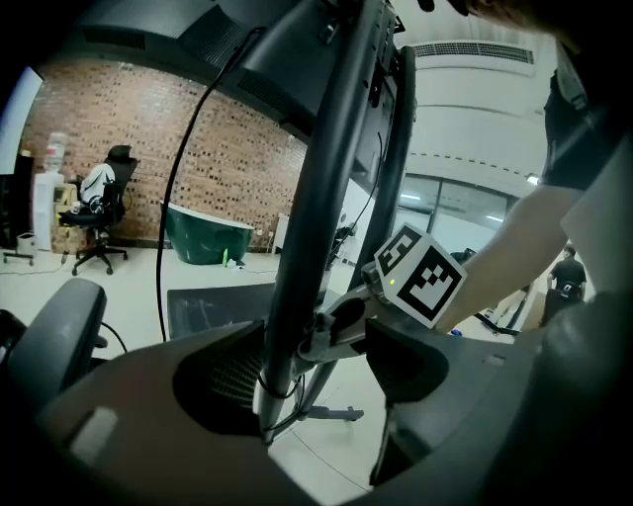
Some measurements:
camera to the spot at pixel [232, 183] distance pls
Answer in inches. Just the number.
80.7

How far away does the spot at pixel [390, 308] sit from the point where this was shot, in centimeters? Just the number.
12.4

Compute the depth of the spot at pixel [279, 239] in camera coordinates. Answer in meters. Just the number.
2.917

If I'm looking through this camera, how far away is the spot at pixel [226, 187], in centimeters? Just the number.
198.9

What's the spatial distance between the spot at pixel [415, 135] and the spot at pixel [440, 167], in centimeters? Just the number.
101.6

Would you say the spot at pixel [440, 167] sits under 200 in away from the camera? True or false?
True

